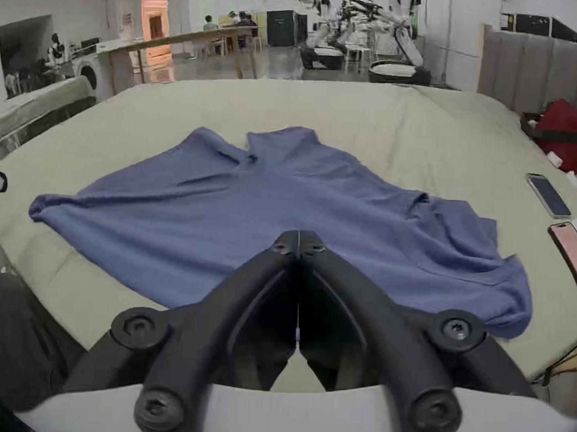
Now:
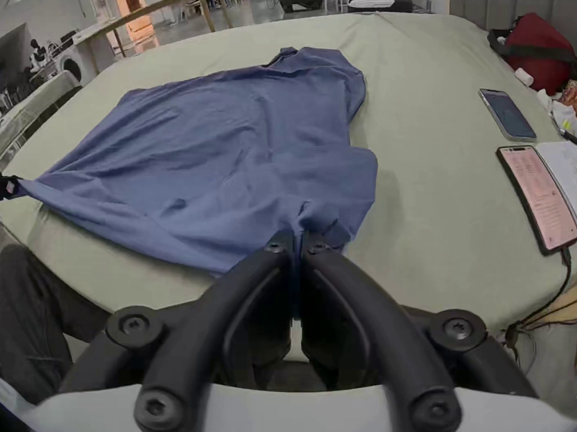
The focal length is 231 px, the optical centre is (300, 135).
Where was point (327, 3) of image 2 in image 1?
[348, 65]
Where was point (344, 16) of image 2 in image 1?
[382, 86]
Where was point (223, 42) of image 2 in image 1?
[268, 93]
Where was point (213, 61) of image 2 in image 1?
[266, 114]
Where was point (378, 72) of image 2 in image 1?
[445, 155]
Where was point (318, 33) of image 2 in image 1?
[367, 104]
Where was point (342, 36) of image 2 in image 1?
[395, 111]
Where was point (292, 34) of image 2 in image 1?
[343, 99]
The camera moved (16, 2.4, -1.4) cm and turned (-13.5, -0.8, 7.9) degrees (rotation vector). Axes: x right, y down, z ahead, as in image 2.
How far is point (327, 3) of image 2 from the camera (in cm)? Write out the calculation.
Same point in image 1: (348, 65)
Lens distortion: too large to triangulate
Depth by eye ≈ 351.0 cm
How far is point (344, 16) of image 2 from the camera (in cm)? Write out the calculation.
Same point in image 1: (382, 86)
Lens distortion: too large to triangulate
Depth by eye ≈ 94.6 cm
